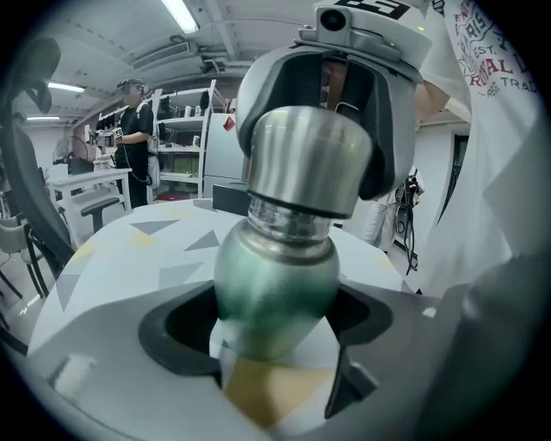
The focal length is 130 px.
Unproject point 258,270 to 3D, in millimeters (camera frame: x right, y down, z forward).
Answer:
(-7, 28, 65)

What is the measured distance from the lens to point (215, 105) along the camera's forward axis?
64.74 inches

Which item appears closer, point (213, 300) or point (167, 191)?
point (213, 300)

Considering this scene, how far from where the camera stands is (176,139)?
6.166 ft

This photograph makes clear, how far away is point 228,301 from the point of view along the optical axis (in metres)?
0.076

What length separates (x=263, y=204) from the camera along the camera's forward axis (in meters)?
0.067

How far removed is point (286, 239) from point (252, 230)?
0.066 feet

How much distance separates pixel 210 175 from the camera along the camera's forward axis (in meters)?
1.638

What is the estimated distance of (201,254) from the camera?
6.80 inches

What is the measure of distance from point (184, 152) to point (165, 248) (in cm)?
218.0

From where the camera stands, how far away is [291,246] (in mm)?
67

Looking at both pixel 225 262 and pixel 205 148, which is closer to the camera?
pixel 225 262

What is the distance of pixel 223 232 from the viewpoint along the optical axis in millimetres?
245

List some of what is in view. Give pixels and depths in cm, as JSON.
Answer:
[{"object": "green cup", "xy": [274, 276], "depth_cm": 6.4}]

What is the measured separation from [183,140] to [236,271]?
2.808m

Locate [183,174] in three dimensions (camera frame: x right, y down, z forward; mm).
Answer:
(-1340, -664, 1715)

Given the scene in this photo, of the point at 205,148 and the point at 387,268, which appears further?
the point at 205,148

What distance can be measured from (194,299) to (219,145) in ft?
6.078
